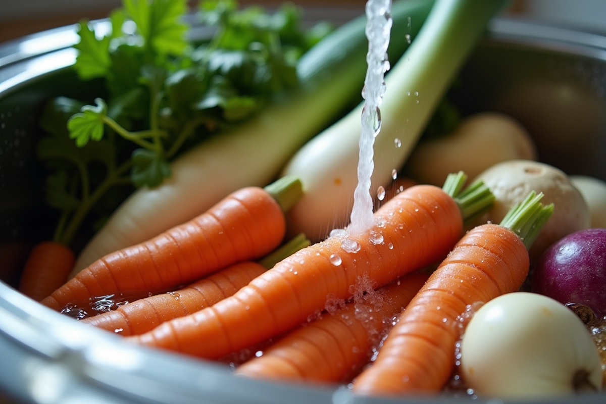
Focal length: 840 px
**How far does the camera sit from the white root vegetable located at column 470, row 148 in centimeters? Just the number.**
49.3

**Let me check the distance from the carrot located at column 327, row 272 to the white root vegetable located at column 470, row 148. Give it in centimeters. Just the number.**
16.3

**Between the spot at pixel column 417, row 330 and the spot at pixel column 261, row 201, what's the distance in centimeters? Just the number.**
11.2

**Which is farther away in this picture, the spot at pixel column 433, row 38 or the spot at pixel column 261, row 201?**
spot at pixel column 433, row 38

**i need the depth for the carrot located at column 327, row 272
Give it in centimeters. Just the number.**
37.0

